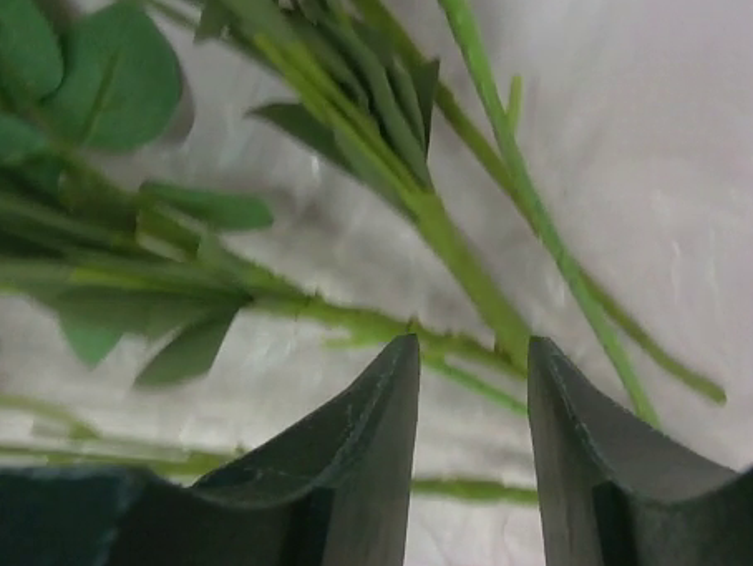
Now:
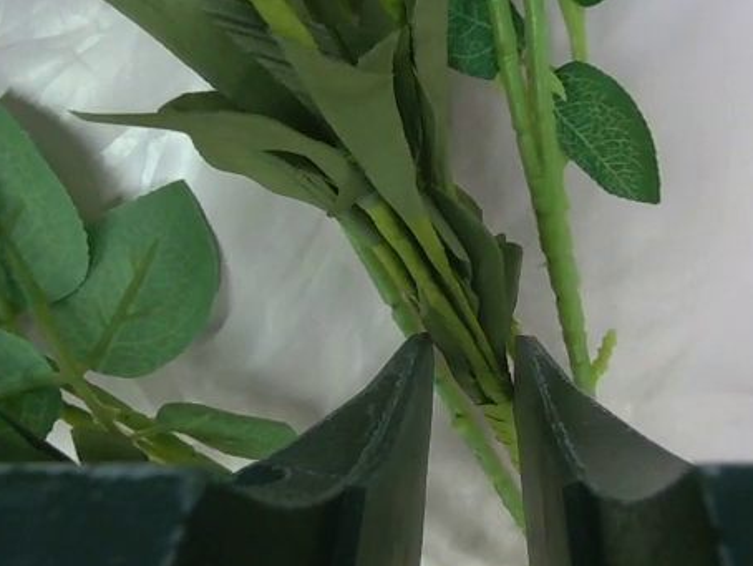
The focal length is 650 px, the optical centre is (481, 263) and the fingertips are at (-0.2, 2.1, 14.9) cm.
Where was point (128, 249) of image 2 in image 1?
[95, 53]
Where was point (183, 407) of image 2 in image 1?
[162, 179]
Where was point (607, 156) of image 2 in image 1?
out of view
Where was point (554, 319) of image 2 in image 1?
[466, 76]
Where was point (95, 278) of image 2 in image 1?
[72, 77]
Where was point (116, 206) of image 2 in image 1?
[82, 18]
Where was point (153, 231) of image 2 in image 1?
[114, 38]
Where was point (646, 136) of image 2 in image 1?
out of view
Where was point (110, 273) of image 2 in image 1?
[83, 72]
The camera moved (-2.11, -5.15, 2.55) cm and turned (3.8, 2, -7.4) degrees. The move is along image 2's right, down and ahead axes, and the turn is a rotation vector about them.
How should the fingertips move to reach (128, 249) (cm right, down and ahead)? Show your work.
Match in image 1: (95, 53)
Lens distortion: small
With the camera's turn undone = (95, 53) rotated by (-3.8, -2, 7.4) degrees = (100, 47)
Shift in y = 47 - 249 = -202 px
Pixels from centre = 47 - 263 = -216 px
Depth = (focal length × move down - pixels from centre × move ahead) / shift = (650 × (-5.15) - (-216) × 2.55) / (-202) = (-3347.5 - (-550.8)) / (-202) = -2796.7 / (-202) = 13.8 cm
Right of the camera = (x - centre x) × depth / focal length = (128 - 481) × 13.8 / 650 = -7.5 cm
Down from the camera = (y - centre y) × depth / focal length = (249 - 263) × 13.8 / 650 = -0.3 cm
Offset = (right, down, depth) - fingertips = (-7.5, -0.3, 13.8) - (-0.2, 2.1, 14.9) = (-7.3, -2.4, -1.1) cm
Between the fingers? no
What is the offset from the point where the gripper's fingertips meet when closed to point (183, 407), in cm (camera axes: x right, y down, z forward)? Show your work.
Match in image 1: (162, 179)
Lens distortion: small
With the camera's turn undone = (162, 179) rotated by (-3.8, -2, 7.4) degrees = (147, 179)
Shift in y = 179 - 407 = -228 px
Pixels from centre = 179 - 263 = -84 px
Depth = (focal length × move down - pixels from centre × move ahead) / shift = (650 × (-5.15) - (-84) × 2.55) / (-228) = (-3347.5 - (-214.2)) / (-228) = -3133.3 / (-228) = 13.7 cm
Right of the camera = (x - centre x) × depth / focal length = (183 - 481) × 13.7 / 650 = -6.3 cm
Down from the camera = (y - centre y) × depth / focal length = (407 - 263) × 13.7 / 650 = 3.0 cm
Offset = (right, down, depth) - fingertips = (-6.3, 3.0, 13.7) - (-0.2, 2.1, 14.9) = (-6.1, 0.9, -1.2) cm
Between the fingers? no
